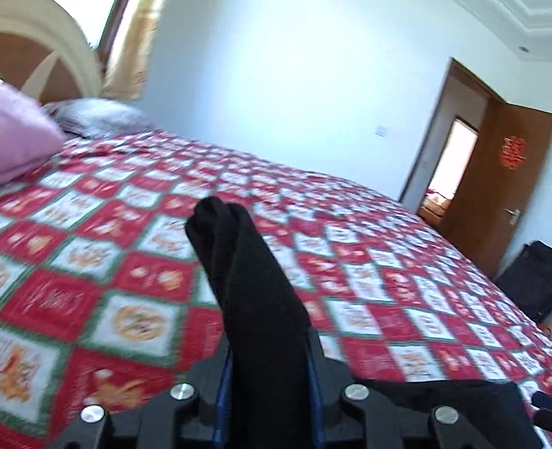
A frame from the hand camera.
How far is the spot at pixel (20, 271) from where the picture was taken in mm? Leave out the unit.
250

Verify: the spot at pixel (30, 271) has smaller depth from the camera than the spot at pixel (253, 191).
yes

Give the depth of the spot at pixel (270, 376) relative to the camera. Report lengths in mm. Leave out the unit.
86

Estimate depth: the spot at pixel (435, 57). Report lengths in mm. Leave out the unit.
2202

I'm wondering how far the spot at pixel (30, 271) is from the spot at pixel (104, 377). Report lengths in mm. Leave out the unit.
173

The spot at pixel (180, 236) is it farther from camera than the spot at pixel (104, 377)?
yes

